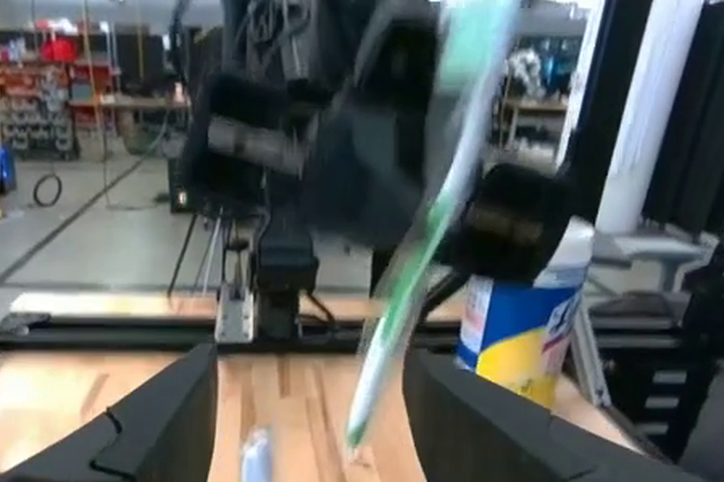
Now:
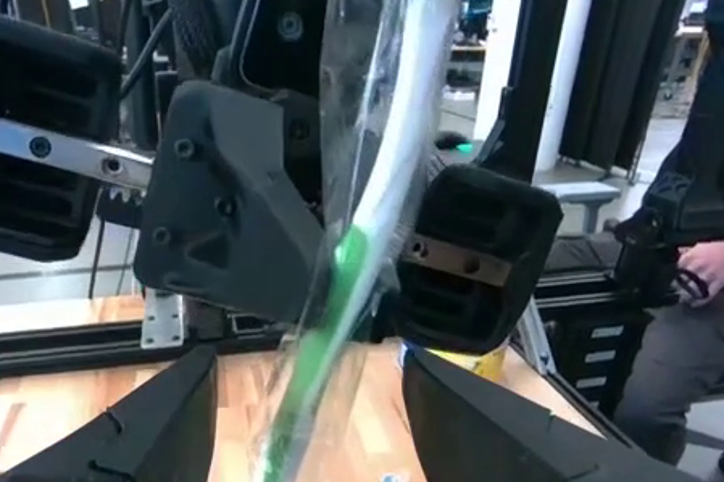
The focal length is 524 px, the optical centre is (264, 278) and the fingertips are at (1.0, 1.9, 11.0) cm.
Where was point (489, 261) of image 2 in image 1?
[527, 229]
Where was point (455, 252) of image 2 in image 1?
[500, 219]
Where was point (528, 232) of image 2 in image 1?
[555, 206]
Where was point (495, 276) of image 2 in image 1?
[530, 236]
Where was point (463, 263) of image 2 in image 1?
[506, 227]
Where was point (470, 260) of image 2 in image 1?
[511, 225]
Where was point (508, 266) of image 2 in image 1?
[542, 233]
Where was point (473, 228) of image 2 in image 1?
[515, 204]
